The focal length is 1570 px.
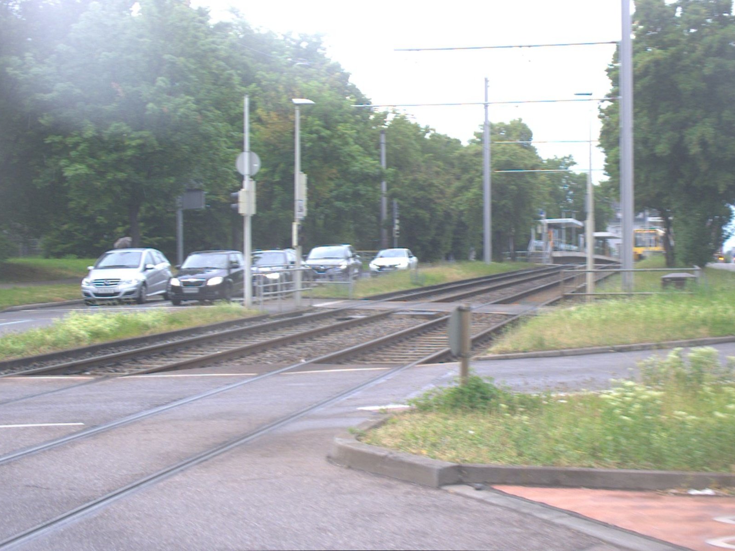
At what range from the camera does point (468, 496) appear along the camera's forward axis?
9484 mm

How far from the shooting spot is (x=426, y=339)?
28933 millimetres

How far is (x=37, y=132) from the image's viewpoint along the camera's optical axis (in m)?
56.5

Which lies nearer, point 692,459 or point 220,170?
point 692,459

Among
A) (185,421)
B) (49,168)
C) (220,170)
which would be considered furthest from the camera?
(49,168)

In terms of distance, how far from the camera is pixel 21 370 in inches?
840

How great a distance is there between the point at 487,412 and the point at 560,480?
125 inches

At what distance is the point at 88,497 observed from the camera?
1010 centimetres

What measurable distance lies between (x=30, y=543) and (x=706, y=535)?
3.56 m

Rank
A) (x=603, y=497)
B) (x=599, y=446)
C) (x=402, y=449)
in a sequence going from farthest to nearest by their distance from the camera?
(x=402, y=449) → (x=599, y=446) → (x=603, y=497)

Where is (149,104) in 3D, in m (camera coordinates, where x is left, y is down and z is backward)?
(7.69, -6.03, -55.64)

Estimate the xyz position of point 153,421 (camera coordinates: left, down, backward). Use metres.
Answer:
(1.99, 1.34, -14.59)

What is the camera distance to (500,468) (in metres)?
9.96

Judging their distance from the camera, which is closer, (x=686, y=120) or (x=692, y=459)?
(x=692, y=459)

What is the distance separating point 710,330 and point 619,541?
55.9 ft

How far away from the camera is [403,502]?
939cm

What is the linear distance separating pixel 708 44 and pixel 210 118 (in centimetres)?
1733

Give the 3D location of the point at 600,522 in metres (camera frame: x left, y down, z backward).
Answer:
(-1.26, 1.32, -8.51)

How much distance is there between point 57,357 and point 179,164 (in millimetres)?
34598

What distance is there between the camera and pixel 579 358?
21525 millimetres

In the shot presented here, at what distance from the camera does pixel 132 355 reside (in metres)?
25.0

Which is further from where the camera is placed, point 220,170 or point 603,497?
point 220,170

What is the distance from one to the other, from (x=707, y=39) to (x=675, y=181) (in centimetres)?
483
